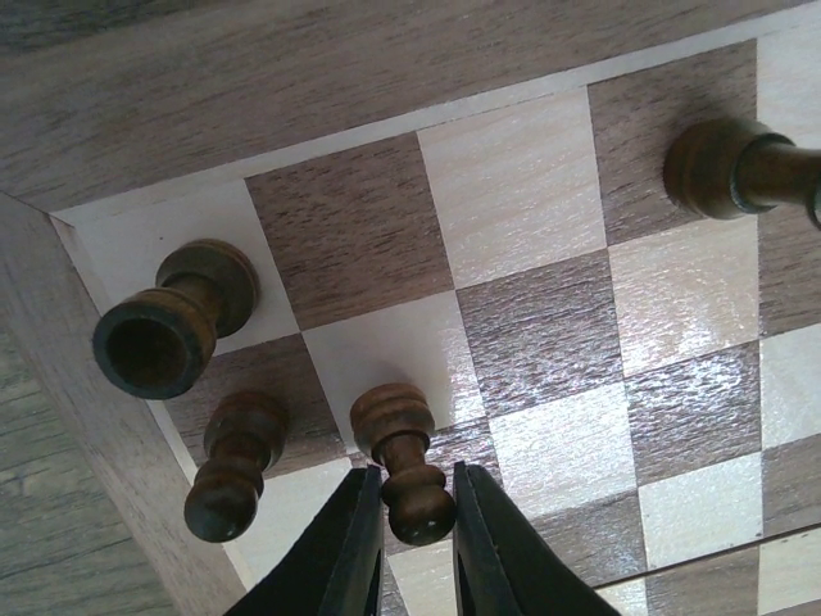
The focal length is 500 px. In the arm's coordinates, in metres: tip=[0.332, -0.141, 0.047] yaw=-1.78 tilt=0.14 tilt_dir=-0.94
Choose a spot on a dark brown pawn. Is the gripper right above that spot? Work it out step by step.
Dark brown pawn: pixel (391, 420)
Going straight down, the gripper lands at: (418, 495)
Error right in the picture ≈ -0.004 m
Error up in the picture ≈ 0.013 m
Picture right, in the arm's axes = (cos(yaw), sin(yaw)) = (cos(-1.78), sin(-1.78)) = (-0.208, -0.978)
Picture up, in the arm's axes = (-sin(yaw), cos(yaw)) = (0.978, -0.208)
Move = error right × picture right + error up × picture up = -0.004 × (-0.208, -0.978) + 0.013 × (0.978, -0.208) = (0.014, 0.001) m
New position = tip + move = (0.332, -0.141) + (0.014, 0.001) = (0.346, -0.140) m
Distance to move = √(0.014² + 0.001²) = 0.014 m
Lined up (within 0.02 m)? 0.014 < 0.02, so yes
